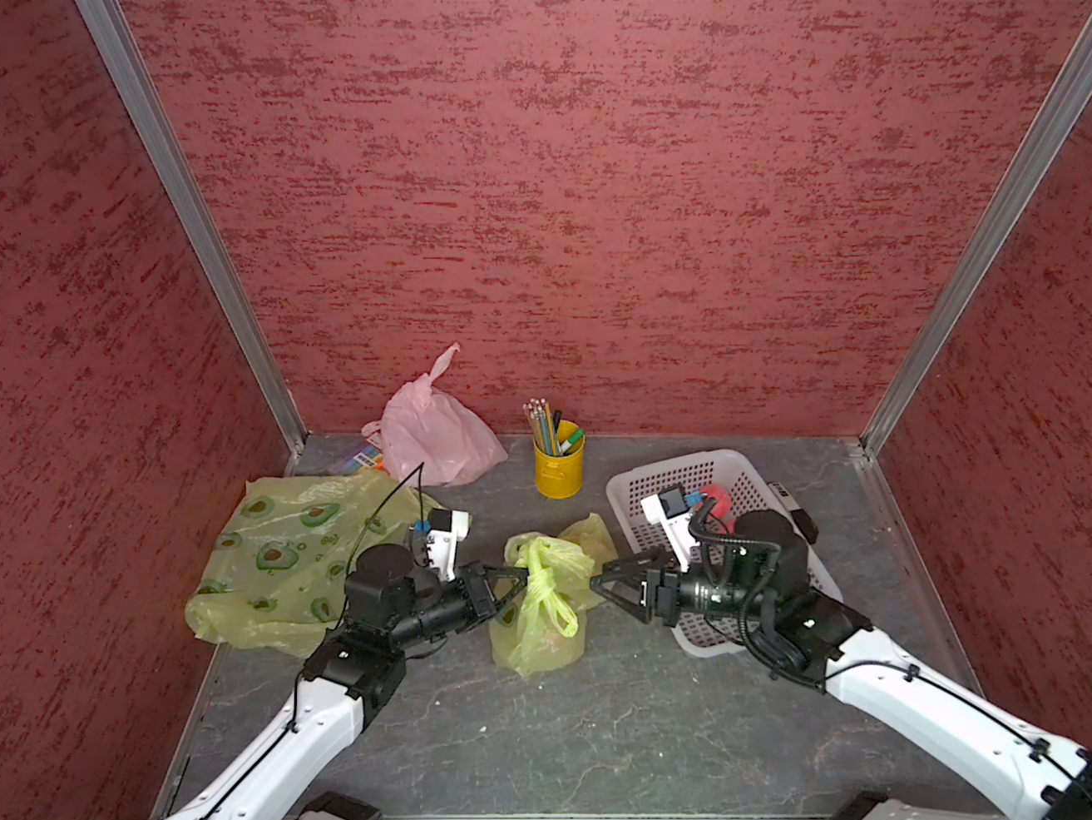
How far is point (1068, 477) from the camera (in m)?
0.798
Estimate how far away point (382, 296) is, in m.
1.016
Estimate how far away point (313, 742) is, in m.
0.515
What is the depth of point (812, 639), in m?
0.567
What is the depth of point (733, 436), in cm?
124.0
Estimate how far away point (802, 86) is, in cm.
77.5
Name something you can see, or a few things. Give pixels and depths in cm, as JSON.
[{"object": "pencils in cup", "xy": [545, 423], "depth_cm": 104.0}]
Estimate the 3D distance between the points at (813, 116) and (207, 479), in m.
1.035
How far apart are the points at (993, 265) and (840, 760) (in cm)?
78.7
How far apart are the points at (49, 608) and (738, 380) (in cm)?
108.1
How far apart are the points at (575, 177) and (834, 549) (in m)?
0.750
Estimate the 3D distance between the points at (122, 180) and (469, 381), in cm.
58.1
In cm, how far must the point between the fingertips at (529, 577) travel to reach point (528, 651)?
10.0
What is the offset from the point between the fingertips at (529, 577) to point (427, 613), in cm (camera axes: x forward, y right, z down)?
-9.3, -10.8, 2.8
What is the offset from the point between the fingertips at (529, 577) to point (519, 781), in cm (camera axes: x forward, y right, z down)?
6.8, -1.7, 28.9
